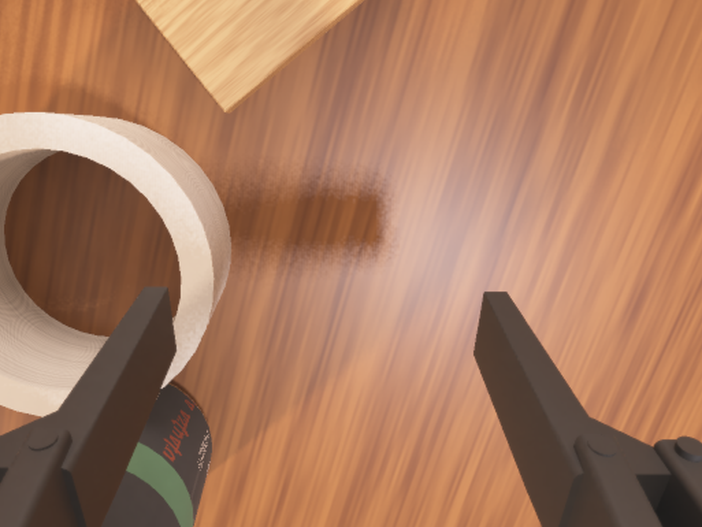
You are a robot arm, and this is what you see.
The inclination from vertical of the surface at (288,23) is 90 deg.
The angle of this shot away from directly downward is 15 deg.
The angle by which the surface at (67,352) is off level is 90 deg.
